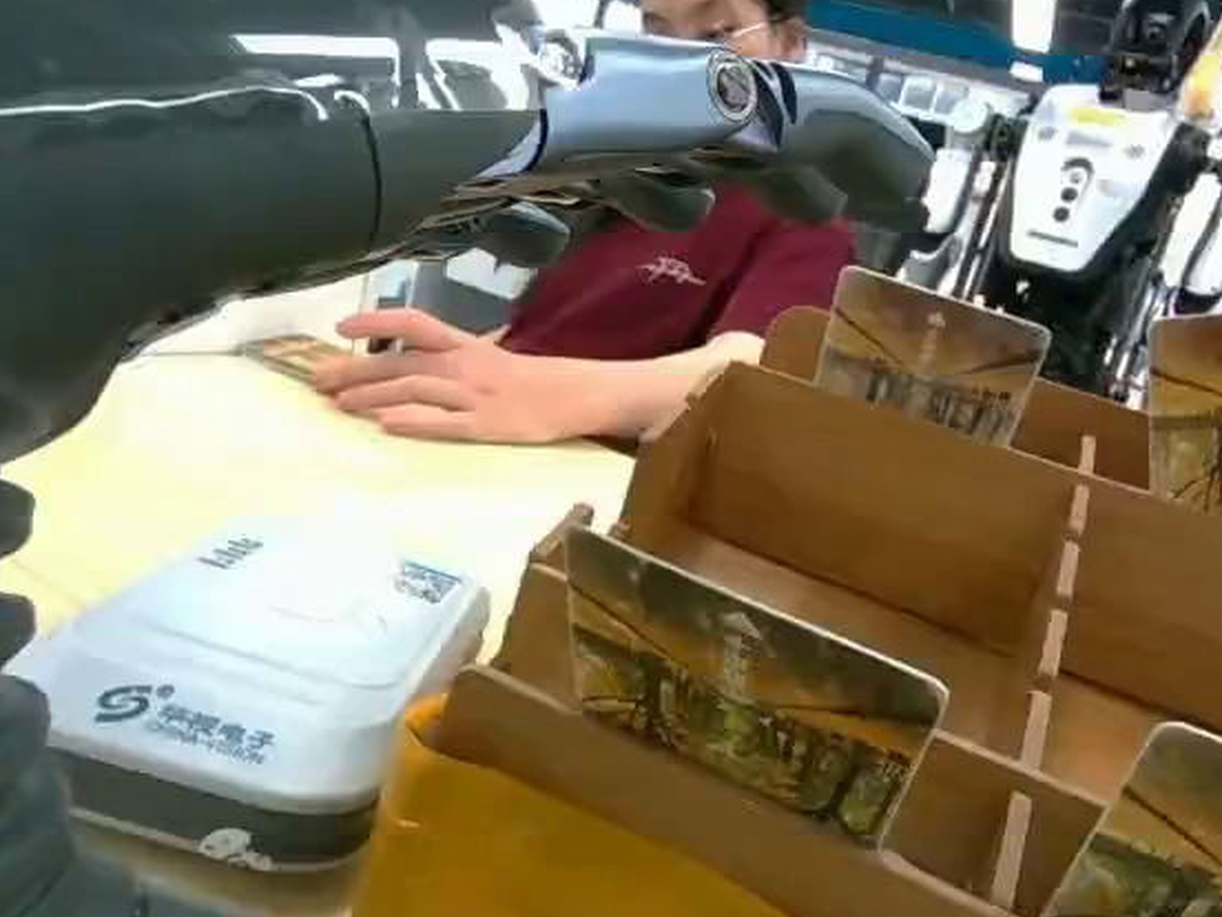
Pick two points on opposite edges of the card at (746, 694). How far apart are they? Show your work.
Actual size ≈ 5.1 cm
Edge pixels: (570, 617), (911, 766)
Apparent size = √((911 − 570)² + (766 − 617)²) = 372 px
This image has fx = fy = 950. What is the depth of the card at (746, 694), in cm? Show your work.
Depth = focal length × actual size / apparent size = 950 × 5.1 / 372 = 13.0 cm
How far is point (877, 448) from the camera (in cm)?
24.1
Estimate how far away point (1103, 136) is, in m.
1.758
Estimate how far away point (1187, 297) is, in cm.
170.9
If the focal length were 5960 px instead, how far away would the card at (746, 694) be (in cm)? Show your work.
Depth = focal length × actual size / apparent size = 5960 × 5.1 / 372 = 81.7 cm
